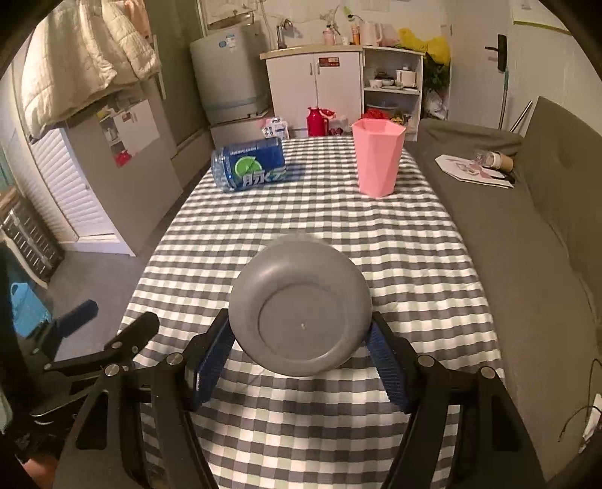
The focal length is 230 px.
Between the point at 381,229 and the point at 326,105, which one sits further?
the point at 326,105

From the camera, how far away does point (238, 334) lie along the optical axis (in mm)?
98

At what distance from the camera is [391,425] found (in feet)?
0.400

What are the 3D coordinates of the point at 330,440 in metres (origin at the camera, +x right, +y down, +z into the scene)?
(0.020, 0.131, 0.122)

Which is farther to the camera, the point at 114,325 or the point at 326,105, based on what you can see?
the point at 326,105

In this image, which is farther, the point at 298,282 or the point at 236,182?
the point at 236,182

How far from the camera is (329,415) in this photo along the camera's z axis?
0.445ft

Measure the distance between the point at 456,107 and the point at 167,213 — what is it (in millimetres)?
2317

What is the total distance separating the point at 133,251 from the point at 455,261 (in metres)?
1.341

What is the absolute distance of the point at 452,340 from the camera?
15.5 cm

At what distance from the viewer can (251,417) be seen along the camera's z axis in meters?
0.138

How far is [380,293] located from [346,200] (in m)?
0.144

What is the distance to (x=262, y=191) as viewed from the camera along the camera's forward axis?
334mm

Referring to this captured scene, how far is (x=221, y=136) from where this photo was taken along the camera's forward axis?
1685 mm

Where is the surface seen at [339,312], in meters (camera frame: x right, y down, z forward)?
(0.017, 0.026, 0.098)

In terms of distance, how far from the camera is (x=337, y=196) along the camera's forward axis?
0.306m

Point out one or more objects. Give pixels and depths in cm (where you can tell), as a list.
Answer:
- checked tablecloth (301, 226): 27.2 cm
- grey cup (301, 309): 9.9 cm
- blue bottle (250, 164): 31.0 cm
- grey sofa (527, 233)
- pink cup (378, 158): 25.0 cm

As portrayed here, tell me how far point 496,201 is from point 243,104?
1721 mm
